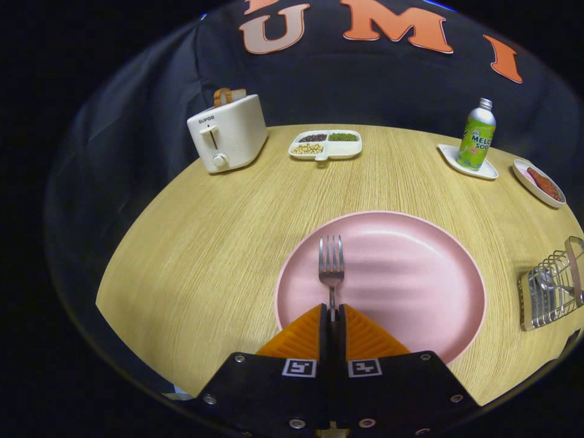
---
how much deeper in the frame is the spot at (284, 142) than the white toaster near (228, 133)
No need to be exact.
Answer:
approximately 17 centimetres
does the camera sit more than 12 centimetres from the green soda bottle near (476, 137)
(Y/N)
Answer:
Y
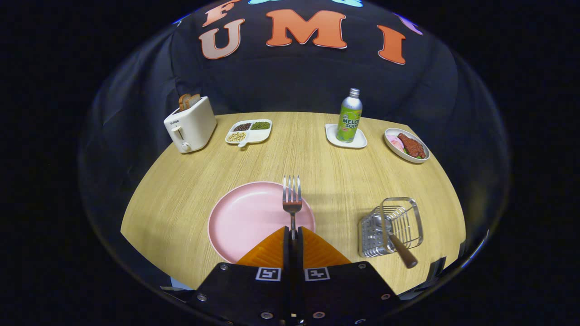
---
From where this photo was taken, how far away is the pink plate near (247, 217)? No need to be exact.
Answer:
approximately 27 centimetres
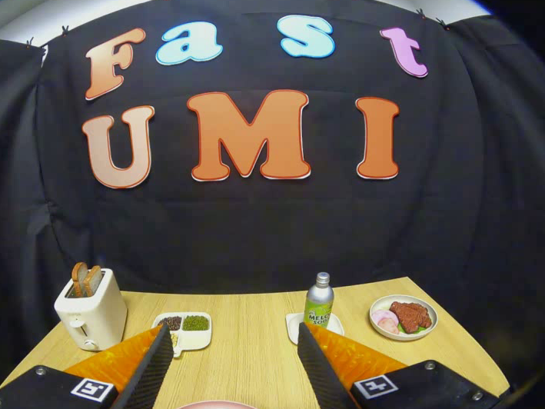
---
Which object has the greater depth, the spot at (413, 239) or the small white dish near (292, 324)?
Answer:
the spot at (413, 239)
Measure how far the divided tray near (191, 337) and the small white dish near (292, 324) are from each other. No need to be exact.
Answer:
approximately 25 centimetres
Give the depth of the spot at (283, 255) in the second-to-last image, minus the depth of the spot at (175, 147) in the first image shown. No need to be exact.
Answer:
-60 centimetres
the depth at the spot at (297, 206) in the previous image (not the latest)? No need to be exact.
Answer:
approximately 16 centimetres
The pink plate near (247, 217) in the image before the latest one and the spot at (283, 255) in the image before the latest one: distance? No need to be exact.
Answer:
approximately 20 centimetres
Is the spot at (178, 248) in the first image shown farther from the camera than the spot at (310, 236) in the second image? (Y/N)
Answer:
Y
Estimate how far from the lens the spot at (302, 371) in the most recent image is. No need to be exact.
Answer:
approximately 40 centimetres
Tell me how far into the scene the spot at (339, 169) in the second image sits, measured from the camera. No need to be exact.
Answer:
approximately 37 centimetres
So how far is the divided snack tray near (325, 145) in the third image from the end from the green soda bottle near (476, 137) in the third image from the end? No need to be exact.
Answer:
approximately 33 centimetres
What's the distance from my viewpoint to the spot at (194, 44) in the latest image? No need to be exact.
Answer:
approximately 60 centimetres
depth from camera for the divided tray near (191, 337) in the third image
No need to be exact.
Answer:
approximately 48 centimetres
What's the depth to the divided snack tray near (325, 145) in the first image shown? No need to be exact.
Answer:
approximately 40 centimetres
